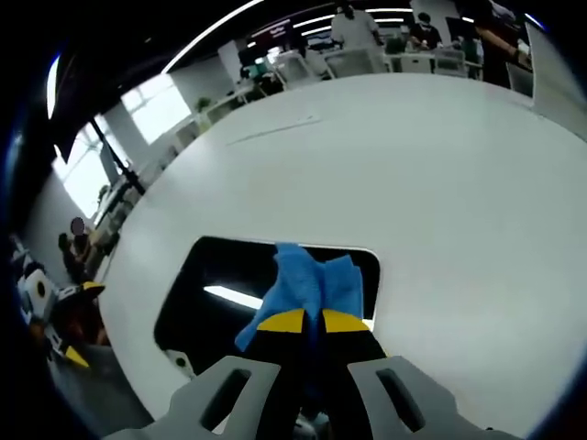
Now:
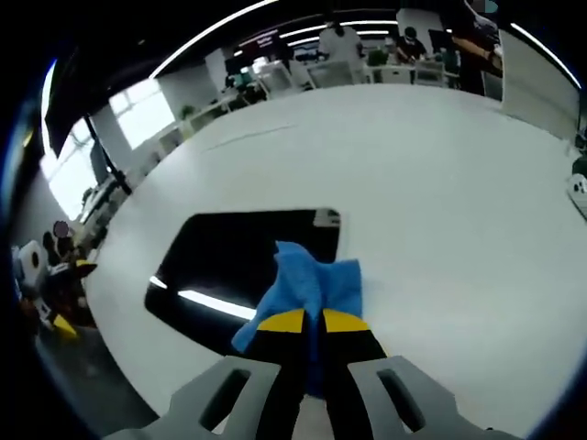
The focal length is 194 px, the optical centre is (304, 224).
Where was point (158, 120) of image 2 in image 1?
[173, 114]
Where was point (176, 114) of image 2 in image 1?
[192, 107]
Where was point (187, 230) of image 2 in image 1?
[195, 252]
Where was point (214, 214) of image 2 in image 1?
[223, 236]
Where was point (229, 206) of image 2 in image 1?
[241, 225]
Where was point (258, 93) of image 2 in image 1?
[274, 84]
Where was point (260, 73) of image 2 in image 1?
[275, 64]
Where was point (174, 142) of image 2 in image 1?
[191, 135]
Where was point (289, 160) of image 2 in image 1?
[310, 167]
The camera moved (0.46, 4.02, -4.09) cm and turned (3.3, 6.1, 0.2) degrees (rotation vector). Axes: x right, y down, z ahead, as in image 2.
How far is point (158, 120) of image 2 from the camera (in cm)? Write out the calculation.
Same point in image 1: (173, 114)
Lens distortion: too large to triangulate
Estimated depth ~ 330.6 cm
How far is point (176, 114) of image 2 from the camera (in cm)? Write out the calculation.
Same point in image 1: (192, 107)
Lens distortion: too large to triangulate
Estimated depth ~ 368.4 cm
